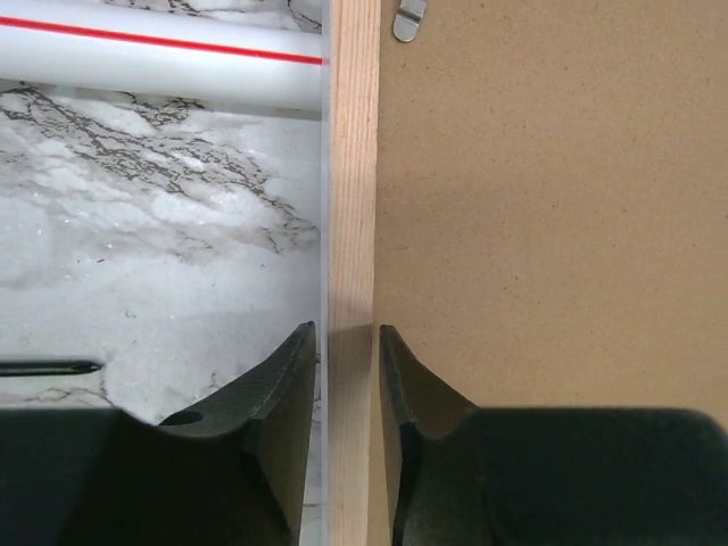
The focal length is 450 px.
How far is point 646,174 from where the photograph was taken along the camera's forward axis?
0.569 feet

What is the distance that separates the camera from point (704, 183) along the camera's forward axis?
178mm

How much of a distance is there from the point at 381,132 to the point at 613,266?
0.352 feet

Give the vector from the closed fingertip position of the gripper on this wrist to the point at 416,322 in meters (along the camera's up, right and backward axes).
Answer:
(0.002, 0.025, -0.021)

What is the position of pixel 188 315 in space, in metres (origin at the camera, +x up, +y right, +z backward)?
(-0.015, -0.070, -0.174)

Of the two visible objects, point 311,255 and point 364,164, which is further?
point 311,255

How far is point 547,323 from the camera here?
0.178 m

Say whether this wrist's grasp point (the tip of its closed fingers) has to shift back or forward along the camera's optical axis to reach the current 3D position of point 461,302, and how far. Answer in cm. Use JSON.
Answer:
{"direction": "forward", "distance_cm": 2.2}

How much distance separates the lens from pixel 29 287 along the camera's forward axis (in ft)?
0.527

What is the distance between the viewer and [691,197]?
0.584 ft

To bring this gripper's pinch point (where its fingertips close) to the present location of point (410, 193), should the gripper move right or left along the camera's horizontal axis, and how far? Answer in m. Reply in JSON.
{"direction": "right", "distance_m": 0.022}

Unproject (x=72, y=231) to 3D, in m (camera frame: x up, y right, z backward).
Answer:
(0.017, -0.108, -0.161)

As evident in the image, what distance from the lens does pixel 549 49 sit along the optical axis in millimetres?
159

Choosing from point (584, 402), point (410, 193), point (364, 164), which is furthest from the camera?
point (584, 402)

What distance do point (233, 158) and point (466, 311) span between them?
0.350 feet

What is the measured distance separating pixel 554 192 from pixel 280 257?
0.359ft

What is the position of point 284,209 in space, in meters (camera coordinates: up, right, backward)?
(0.027, -0.033, -0.176)

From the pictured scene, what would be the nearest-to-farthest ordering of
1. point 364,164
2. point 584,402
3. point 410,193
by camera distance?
point 364,164
point 410,193
point 584,402

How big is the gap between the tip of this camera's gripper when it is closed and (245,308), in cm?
5.2

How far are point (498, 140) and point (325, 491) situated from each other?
0.481 ft

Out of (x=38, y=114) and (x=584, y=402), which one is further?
(x=584, y=402)

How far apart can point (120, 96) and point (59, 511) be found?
6.53 inches

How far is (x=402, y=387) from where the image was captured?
0.301 feet

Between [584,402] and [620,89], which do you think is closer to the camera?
[620,89]

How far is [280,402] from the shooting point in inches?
3.43

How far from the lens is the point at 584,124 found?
16.7 cm

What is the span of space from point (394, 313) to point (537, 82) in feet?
0.327
